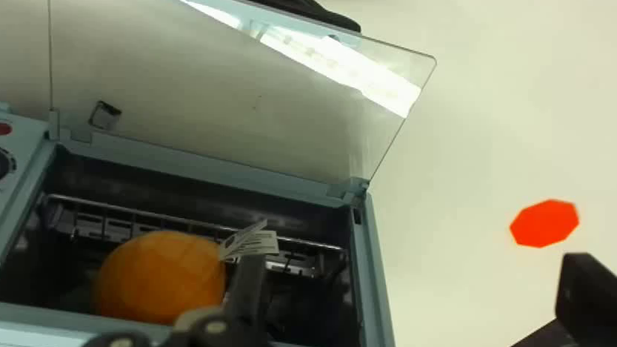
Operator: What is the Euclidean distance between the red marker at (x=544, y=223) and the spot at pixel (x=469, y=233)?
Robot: 7.2 centimetres.
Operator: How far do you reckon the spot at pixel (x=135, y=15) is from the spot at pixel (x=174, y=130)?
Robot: 10.0 centimetres.
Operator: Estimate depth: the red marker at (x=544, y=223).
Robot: 53.9 centimetres.
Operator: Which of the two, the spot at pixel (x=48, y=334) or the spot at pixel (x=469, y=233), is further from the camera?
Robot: The spot at pixel (x=469, y=233).
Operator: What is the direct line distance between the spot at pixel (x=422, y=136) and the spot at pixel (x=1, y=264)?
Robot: 32.7 centimetres.
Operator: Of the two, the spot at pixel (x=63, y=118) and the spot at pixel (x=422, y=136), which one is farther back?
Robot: The spot at pixel (x=422, y=136).
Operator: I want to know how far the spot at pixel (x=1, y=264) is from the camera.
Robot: 32.1 centimetres.
